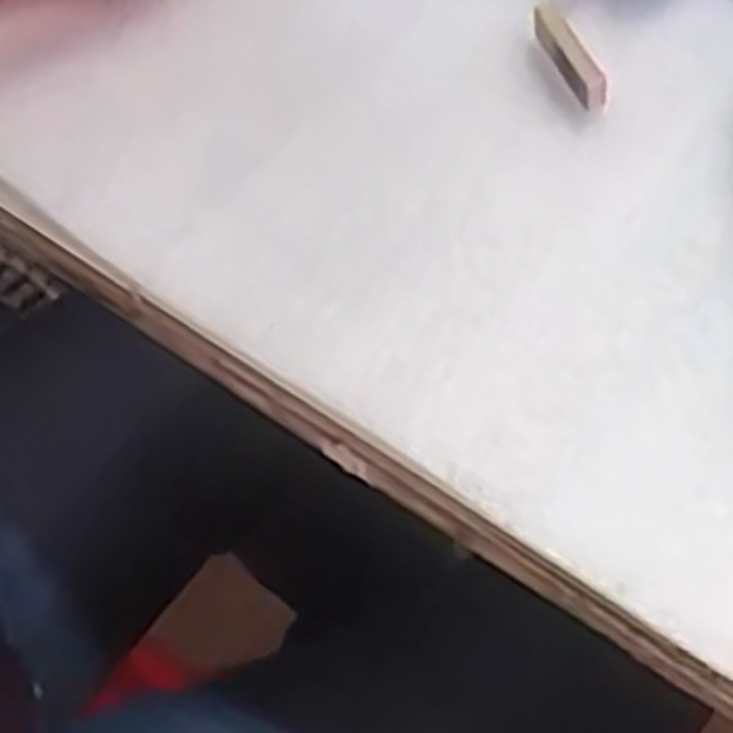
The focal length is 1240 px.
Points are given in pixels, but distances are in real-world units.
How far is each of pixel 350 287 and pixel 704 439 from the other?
104 mm

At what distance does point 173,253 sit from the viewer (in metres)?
0.35

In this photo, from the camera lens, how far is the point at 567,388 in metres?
0.31

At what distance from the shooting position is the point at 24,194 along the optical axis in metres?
0.38

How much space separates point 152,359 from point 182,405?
0.03 metres

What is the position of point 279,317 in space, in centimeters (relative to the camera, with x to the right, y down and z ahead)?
(-2.2, -1.3, 33.4)

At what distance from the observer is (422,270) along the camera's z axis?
335 mm

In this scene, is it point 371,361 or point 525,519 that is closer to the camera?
point 525,519

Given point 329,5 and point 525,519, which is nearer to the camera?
point 525,519

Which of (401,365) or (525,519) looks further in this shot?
(401,365)

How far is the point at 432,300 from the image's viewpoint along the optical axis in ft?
1.08

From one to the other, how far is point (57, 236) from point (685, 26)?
0.19 m

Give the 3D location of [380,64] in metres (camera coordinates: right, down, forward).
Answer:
(0.005, -0.093, 0.390)

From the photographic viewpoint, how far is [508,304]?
326 millimetres

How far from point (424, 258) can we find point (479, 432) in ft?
0.19

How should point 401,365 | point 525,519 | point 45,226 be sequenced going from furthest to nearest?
point 45,226, point 401,365, point 525,519

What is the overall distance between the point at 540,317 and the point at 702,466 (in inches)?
2.36

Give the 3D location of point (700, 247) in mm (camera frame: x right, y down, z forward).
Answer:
(89, -32, 323)

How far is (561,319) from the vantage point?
32.0 cm

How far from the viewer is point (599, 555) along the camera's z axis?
0.28m

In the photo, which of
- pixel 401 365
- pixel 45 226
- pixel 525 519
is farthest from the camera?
pixel 45 226

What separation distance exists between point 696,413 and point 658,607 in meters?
0.05

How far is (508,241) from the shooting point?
1.103 feet
